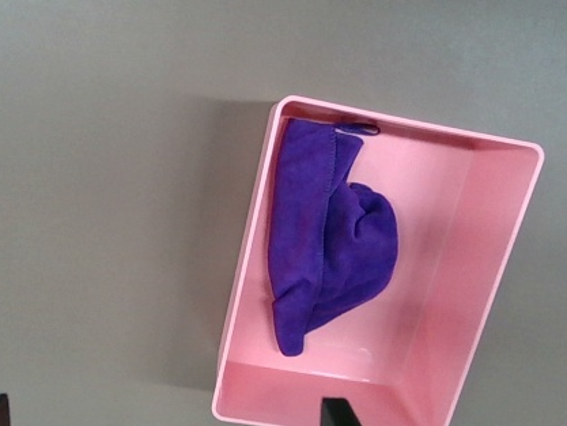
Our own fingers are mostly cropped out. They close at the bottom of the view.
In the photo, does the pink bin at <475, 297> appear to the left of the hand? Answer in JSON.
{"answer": false}

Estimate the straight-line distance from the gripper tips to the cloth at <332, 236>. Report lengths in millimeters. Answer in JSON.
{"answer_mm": 400}

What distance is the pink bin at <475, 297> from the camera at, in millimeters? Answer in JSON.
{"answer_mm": 511}

